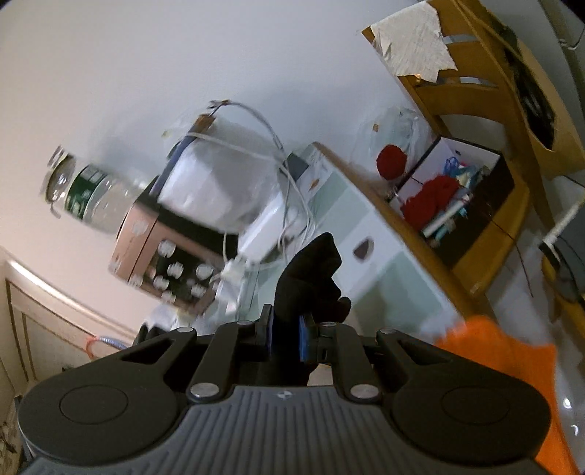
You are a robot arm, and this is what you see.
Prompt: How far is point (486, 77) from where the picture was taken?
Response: 0.363 m.

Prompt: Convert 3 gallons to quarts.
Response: 12 quarts

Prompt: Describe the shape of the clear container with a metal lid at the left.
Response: Roughly cylindrical

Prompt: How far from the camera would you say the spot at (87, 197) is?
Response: 0.633 m.

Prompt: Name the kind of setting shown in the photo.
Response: A cluttered indoor room

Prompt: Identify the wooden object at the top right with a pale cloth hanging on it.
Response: It is a wooden chair.

